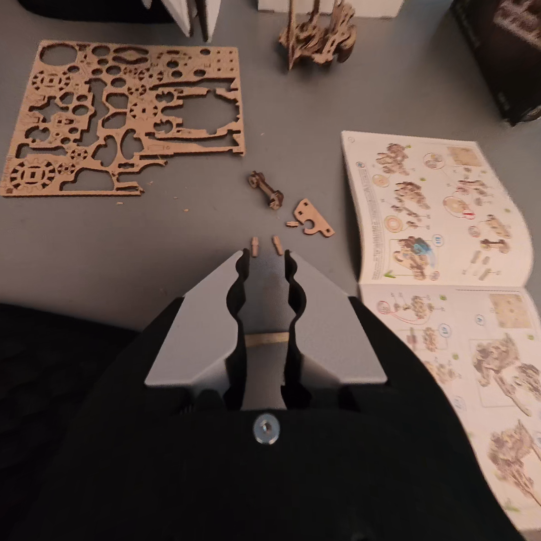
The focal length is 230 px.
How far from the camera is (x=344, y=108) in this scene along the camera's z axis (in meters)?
0.227

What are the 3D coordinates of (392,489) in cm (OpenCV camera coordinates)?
(2.3, 4.0, 4.2)

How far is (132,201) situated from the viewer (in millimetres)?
177

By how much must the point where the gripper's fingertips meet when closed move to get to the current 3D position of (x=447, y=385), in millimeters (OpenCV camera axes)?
(126, 94, 6)

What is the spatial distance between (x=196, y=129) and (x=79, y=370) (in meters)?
0.195

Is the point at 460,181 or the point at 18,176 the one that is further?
the point at 460,181

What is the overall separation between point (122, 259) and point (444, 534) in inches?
7.55

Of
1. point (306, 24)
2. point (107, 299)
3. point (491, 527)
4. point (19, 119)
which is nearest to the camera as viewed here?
point (491, 527)

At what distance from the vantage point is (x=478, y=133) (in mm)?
235

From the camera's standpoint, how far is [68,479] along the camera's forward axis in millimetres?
46

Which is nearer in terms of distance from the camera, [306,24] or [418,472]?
[418,472]

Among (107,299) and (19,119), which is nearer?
(107,299)

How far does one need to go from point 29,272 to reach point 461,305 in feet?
1.029

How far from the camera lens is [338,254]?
18.2 cm

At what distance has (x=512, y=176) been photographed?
223 mm

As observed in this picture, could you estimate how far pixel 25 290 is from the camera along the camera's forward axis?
0.151 metres

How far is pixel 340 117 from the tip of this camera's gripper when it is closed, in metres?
0.169

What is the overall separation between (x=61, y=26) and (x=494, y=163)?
1.459ft

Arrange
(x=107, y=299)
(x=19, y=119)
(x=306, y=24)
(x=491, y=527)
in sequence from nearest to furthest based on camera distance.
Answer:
(x=491, y=527) → (x=107, y=299) → (x=19, y=119) → (x=306, y=24)

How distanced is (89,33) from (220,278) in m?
0.304

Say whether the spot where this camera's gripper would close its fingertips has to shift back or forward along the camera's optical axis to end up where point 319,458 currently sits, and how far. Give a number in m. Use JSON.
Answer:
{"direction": "back", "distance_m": 0.107}

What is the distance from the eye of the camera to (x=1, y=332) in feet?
0.410

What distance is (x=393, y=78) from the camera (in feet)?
0.806

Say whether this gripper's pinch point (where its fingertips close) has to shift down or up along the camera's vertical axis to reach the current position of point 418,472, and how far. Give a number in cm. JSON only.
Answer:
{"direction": "down", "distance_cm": 5.2}

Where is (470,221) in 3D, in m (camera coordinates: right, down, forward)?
(0.162, -0.039, 0.184)

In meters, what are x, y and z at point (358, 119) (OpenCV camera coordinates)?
(0.087, -0.150, 0.225)

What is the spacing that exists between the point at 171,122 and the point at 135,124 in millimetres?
29
